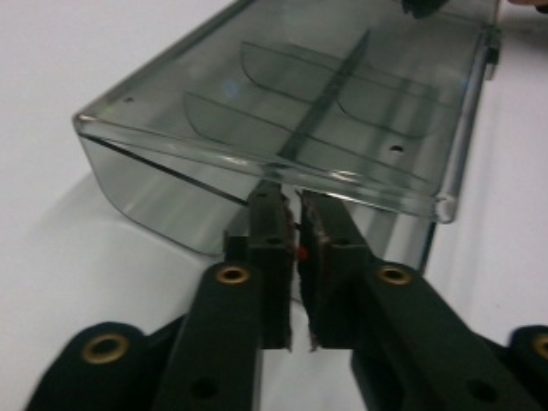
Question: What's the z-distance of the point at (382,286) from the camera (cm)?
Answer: 7.1

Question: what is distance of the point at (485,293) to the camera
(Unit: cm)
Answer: 15.4

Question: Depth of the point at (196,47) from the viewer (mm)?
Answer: 173

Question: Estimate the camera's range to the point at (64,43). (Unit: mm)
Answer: 251

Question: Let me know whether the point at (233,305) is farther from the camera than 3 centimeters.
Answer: yes

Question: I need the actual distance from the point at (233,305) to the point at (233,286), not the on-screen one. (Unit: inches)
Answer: 0.2

